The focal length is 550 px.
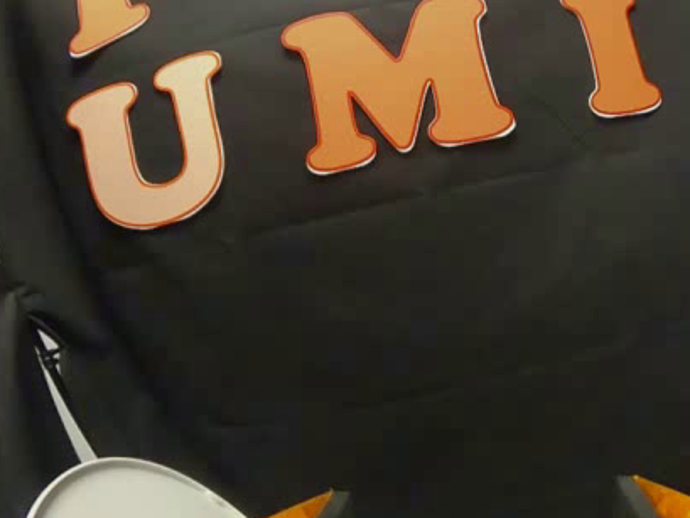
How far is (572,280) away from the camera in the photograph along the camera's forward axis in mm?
953

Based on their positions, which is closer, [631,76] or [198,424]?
[631,76]

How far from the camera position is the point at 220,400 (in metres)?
1.136

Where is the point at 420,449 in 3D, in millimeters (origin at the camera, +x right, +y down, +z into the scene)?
(140, 446, 1061)

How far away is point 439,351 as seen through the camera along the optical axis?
3.317 feet

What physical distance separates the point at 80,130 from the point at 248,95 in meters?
0.388

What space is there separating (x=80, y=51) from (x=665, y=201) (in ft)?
4.134

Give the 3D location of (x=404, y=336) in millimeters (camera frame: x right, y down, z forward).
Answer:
(107, 166, 1018)

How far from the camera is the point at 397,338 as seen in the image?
1.021 meters

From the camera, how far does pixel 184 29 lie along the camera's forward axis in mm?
999

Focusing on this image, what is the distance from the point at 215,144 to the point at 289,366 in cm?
51.0

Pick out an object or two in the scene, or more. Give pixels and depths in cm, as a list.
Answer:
- black cloth wall (429, 321): 100.4 cm

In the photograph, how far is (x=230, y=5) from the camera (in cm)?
99.0

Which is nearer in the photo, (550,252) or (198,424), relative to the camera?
(550,252)

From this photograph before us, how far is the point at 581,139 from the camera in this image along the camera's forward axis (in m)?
0.933

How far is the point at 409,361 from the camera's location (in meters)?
1.025

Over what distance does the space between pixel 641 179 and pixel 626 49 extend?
30.9 cm
